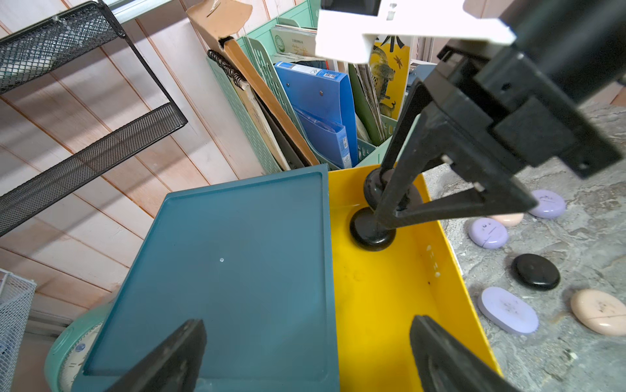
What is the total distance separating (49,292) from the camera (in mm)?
446

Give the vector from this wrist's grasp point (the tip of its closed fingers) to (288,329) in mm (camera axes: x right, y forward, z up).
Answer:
(-13, 55, -33)

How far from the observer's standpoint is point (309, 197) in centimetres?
21.1

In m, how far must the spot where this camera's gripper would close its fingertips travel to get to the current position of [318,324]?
0.06

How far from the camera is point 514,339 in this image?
285 mm

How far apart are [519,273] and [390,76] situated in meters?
0.39

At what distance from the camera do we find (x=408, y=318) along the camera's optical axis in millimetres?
189

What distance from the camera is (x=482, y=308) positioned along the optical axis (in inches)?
11.81

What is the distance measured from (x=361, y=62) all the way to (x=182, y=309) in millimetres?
210

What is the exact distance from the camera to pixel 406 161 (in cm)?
12.6

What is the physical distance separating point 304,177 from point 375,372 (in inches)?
6.69

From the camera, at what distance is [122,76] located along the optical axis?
1.187ft

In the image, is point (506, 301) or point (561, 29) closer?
point (561, 29)

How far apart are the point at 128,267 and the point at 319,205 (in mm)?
550

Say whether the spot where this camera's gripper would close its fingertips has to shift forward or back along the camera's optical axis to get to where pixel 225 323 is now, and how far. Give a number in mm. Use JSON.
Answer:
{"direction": "forward", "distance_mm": 69}

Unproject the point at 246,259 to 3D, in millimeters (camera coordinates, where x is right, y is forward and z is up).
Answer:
(-53, 191, -49)

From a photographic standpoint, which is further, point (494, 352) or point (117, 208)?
point (117, 208)

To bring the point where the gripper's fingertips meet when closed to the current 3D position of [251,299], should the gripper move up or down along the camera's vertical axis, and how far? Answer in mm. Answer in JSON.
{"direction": "down", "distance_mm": 21}

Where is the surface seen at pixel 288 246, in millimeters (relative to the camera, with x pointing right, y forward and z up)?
(-17, 187, -37)

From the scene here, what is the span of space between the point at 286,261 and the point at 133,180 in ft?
1.42

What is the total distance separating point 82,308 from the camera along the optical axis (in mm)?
498

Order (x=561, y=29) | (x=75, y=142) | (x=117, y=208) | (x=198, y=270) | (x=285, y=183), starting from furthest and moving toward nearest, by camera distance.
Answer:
(x=117, y=208), (x=75, y=142), (x=285, y=183), (x=198, y=270), (x=561, y=29)

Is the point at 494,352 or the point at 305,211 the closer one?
the point at 305,211

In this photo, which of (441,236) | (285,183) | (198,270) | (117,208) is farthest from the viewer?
(117,208)

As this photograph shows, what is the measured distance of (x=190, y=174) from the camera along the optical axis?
0.50 metres

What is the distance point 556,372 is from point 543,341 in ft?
0.10

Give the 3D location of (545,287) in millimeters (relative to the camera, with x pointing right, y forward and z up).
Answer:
(323, 296, -110)
